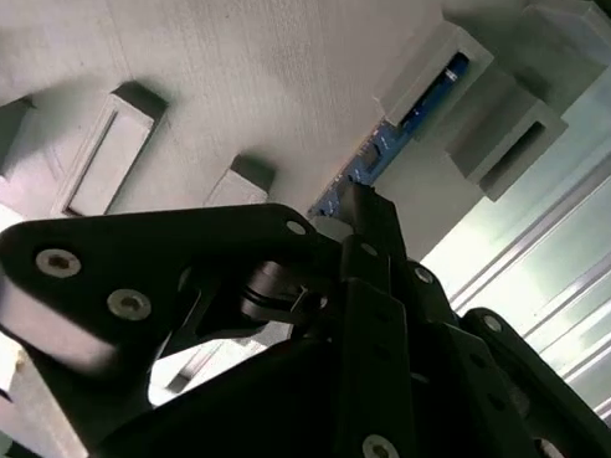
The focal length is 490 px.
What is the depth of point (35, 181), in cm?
19.3
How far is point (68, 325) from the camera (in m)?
0.070
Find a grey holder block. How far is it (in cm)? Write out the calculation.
Location: (129, 117)
Endpoints: (84, 143), (129, 168)
Size in the image = sqrt((129 - 84)^2 + (168 - 143)^2) = 51 px
Real size: about 1.8 cm
Distance from the camera = focal length * real size / size in the image = 490 * 1.8 / 51 = 17.3 cm
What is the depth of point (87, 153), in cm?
17.8
